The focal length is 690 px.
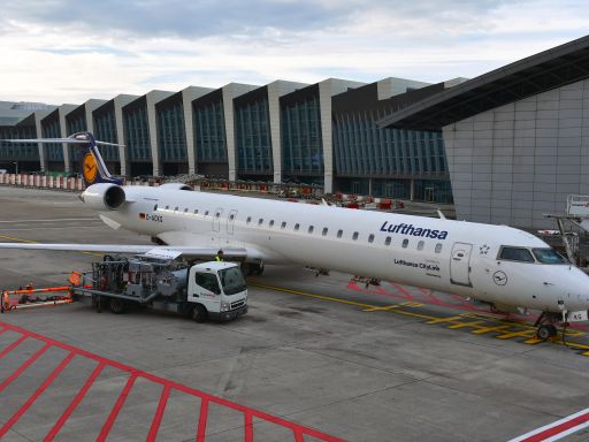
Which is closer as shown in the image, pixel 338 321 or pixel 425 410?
pixel 425 410

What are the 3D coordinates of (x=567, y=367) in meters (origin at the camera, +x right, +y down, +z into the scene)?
(6.32, 3.39, 16.06)

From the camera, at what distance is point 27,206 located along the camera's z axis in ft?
210

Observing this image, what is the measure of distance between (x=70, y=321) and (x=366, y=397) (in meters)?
9.85

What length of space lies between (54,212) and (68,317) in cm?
4119

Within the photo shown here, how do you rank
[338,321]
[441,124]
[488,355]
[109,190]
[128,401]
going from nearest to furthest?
[128,401] → [488,355] → [338,321] → [109,190] → [441,124]

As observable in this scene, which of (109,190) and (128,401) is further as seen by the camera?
(109,190)

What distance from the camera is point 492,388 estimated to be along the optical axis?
14342mm

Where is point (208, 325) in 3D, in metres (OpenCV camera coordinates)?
(-2.43, 2.95, 19.36)

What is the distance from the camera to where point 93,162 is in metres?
35.4

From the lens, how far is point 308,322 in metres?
20.1

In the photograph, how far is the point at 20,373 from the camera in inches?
566

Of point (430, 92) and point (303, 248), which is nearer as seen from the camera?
point (303, 248)

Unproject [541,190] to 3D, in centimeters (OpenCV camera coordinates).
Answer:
(1556, -192, 4378)

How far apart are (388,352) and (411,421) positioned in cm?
468

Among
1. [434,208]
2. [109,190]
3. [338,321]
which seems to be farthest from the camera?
[434,208]

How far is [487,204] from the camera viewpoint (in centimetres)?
4651

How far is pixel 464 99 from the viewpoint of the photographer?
4445 cm

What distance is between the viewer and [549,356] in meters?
17.0

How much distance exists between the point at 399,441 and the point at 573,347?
28.5 feet

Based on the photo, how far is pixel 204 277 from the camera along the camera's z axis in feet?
64.3

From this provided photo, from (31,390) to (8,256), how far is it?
2044 cm

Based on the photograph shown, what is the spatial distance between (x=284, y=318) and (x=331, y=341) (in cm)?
296
